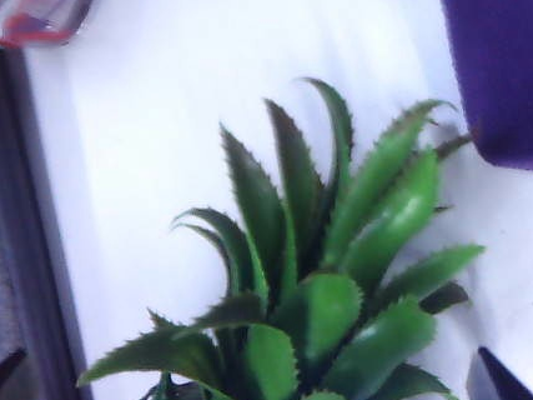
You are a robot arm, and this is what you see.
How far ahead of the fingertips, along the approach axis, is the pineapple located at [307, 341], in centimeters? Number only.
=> 3.3
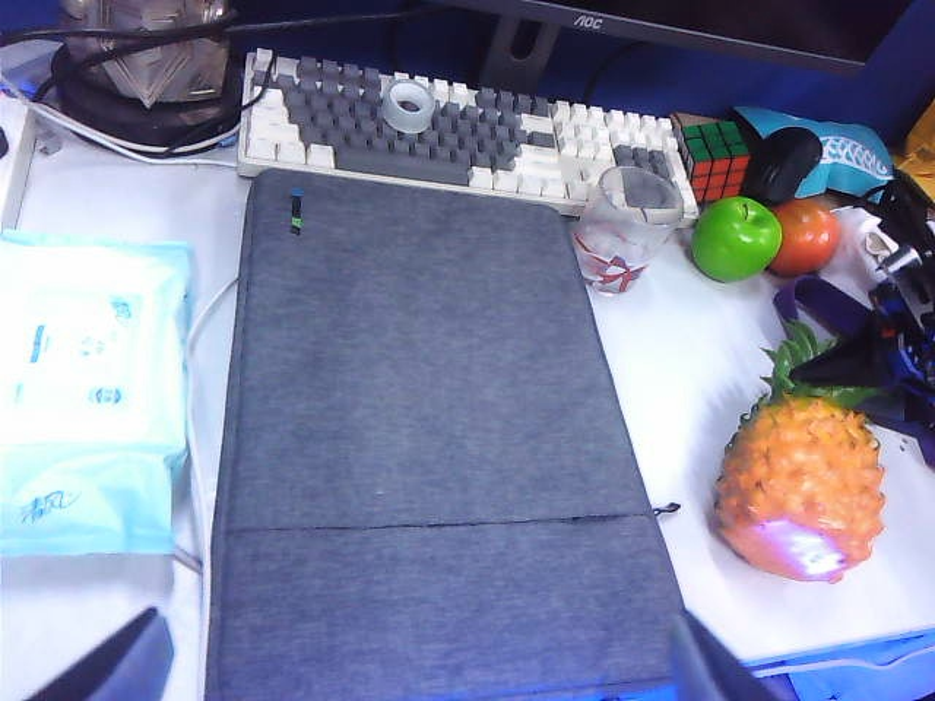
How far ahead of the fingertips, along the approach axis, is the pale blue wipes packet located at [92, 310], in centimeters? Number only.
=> 28.9
